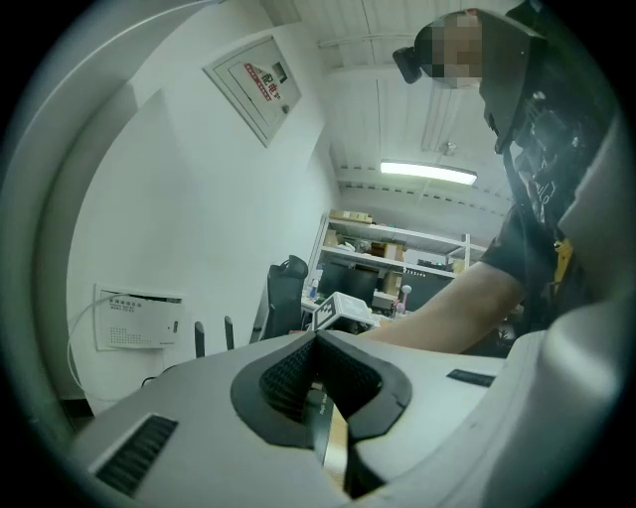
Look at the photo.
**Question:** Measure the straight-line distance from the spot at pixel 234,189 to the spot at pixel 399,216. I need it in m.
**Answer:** 2.73 m

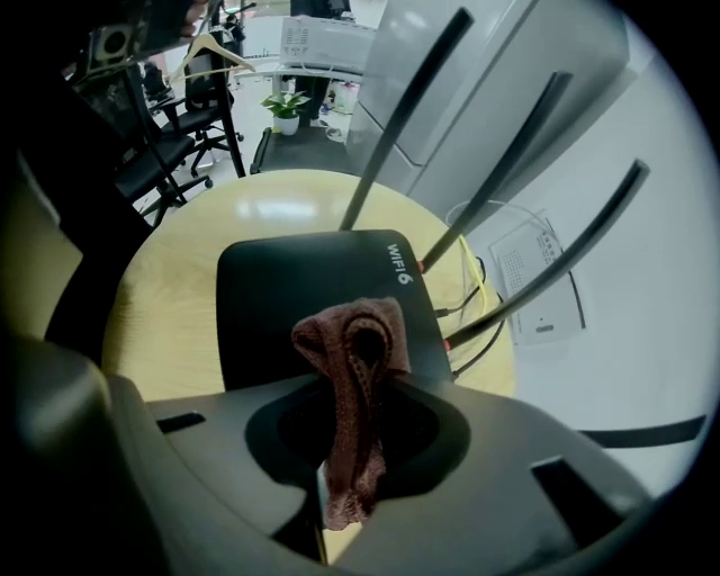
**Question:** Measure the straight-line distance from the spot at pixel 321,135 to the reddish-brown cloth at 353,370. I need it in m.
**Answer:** 0.95 m

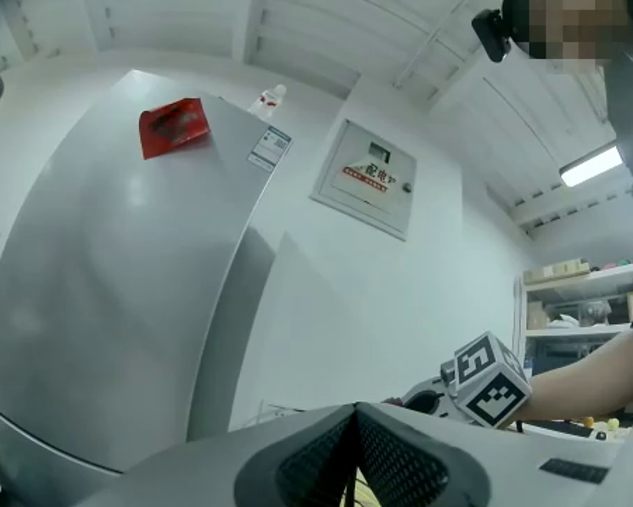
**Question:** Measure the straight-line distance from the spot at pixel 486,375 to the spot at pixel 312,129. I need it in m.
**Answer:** 1.49 m

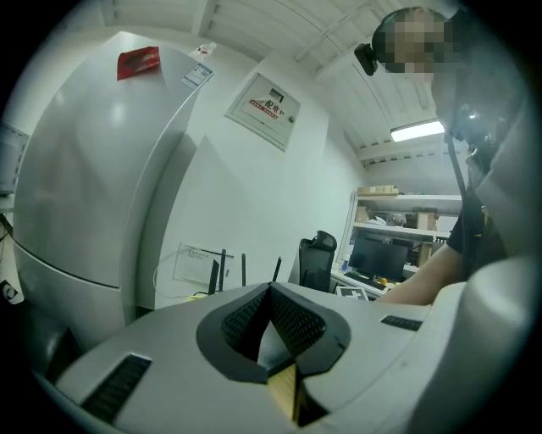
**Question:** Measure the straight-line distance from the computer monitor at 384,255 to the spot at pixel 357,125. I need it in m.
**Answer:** 1.92 m

